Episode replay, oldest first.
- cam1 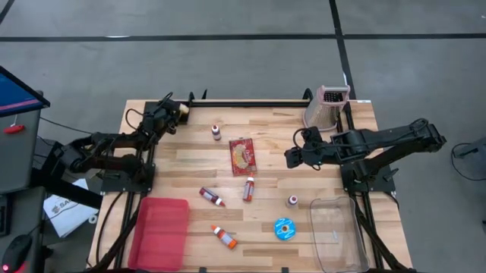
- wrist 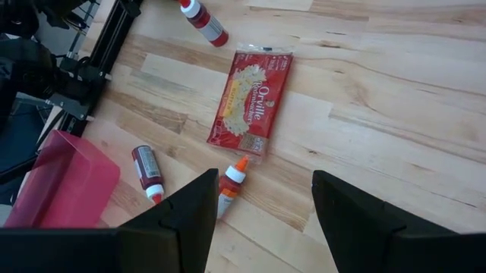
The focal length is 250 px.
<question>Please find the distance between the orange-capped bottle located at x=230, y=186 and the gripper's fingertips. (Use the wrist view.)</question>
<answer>Approximately 24.6 centimetres</answer>
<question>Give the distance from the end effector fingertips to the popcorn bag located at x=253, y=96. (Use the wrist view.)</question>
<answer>Approximately 28.2 centimetres</answer>
